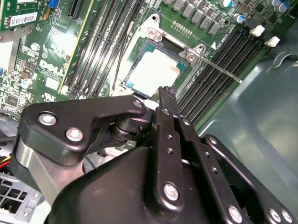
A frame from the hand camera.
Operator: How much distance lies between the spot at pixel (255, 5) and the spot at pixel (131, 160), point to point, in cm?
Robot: Going straight from the spot at pixel (255, 5) to the spot at pixel (131, 160) covers 18.6 cm.
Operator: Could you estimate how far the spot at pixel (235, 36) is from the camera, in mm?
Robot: From the viewpoint of this photo, the spot at pixel (235, 36) is 183 mm away.
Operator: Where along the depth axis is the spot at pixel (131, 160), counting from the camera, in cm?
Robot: Seen from the camera, the spot at pixel (131, 160) lies at a depth of 7.8 cm.
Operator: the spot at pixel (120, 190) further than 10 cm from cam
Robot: no
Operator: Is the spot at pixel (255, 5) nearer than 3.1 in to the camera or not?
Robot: no
